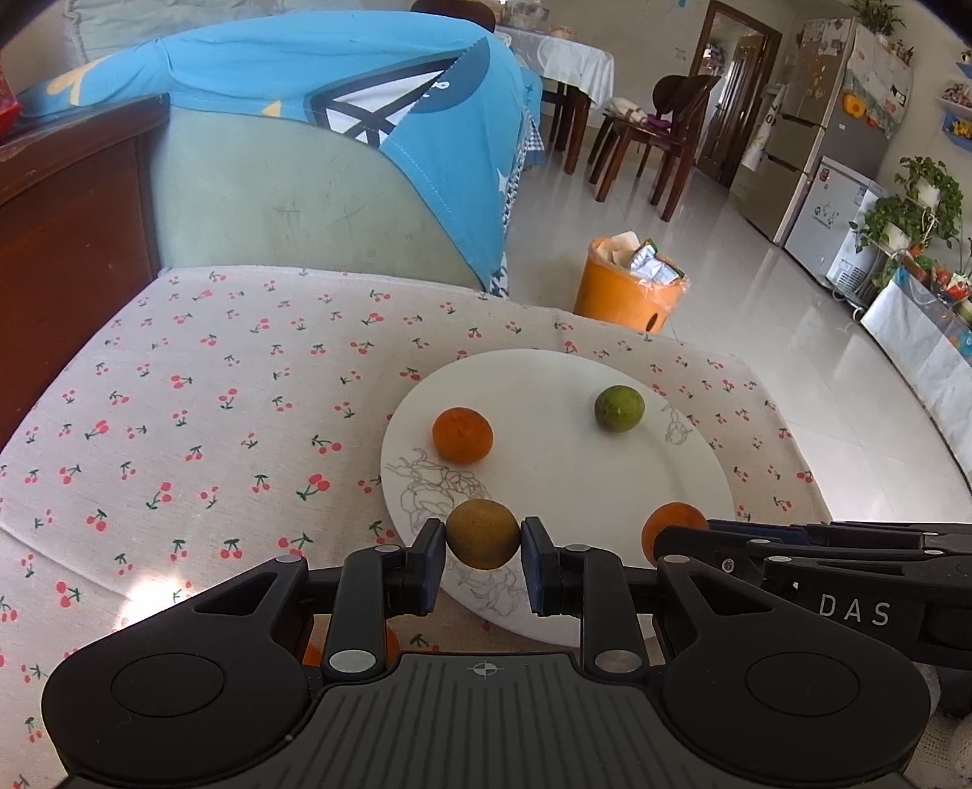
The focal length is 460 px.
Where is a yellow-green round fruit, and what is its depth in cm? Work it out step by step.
Pixel: (619, 409)
Edge pixels: (619, 385), (619, 432)
Size in pixels = 432 − 385 = 47 px
Real size ≈ 2.9 cm
Distance = focal length × real size ÷ size in pixels = 460 × 2.9 ÷ 47 = 28.4 cm
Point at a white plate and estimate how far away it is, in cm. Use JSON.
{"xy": [592, 483], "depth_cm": 25.3}
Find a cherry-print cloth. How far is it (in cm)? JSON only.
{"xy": [211, 436], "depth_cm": 22.5}
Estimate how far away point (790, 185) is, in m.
2.162
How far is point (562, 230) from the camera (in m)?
1.496
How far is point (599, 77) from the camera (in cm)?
177.6
